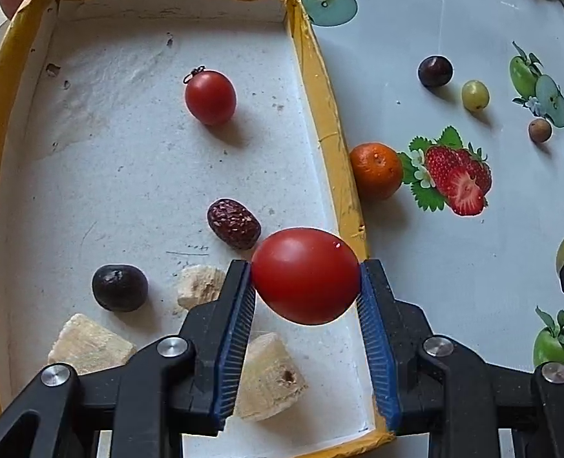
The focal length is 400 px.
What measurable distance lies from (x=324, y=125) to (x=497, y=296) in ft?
0.529

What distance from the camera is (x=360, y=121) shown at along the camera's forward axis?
265mm

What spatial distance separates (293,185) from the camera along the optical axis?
0.765 feet

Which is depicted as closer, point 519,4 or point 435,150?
point 435,150

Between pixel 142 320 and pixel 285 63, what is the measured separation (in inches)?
7.61

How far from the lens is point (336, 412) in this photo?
0.631 feet

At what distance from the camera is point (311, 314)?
0.112 m

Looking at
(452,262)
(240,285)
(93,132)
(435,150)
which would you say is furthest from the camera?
(435,150)

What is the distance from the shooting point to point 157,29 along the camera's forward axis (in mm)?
249

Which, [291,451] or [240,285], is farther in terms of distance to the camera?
[291,451]

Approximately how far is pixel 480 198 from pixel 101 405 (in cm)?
27.3

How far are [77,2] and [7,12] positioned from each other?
0.207 feet

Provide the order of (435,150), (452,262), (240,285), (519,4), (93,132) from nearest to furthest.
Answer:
1. (240,285)
2. (93,132)
3. (452,262)
4. (435,150)
5. (519,4)

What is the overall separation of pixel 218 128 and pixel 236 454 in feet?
0.606

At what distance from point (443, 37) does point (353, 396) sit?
303 millimetres

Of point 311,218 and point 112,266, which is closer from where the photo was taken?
point 112,266

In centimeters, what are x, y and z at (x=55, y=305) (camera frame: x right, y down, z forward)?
(-11.6, 4.3, 18.0)

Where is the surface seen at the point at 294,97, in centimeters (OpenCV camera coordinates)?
(0.8, -8.7, 25.4)

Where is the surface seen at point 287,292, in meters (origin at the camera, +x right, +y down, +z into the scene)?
(0.001, 0.018, 0.110)

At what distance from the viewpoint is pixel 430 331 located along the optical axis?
0.284ft

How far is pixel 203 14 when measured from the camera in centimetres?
25.8

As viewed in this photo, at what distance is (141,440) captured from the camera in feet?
0.190

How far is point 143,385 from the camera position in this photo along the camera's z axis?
0.233 ft
